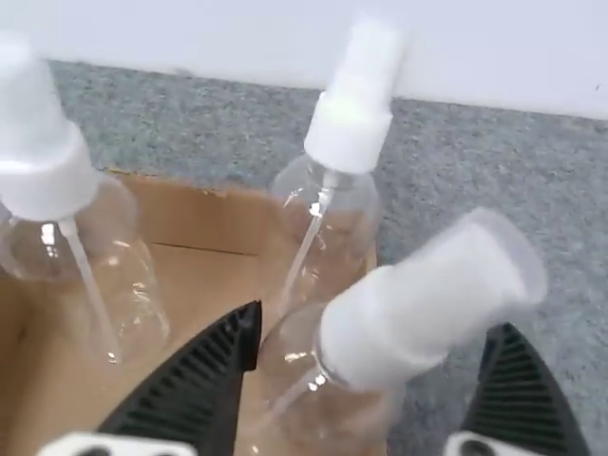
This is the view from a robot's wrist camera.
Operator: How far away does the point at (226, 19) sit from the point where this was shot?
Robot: 29.0 centimeters
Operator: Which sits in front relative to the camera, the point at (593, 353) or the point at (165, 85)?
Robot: the point at (593, 353)
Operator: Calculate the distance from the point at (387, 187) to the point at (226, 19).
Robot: 15.7 centimeters
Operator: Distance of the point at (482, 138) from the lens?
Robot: 33.4 centimeters
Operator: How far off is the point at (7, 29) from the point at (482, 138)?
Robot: 35.3 centimeters
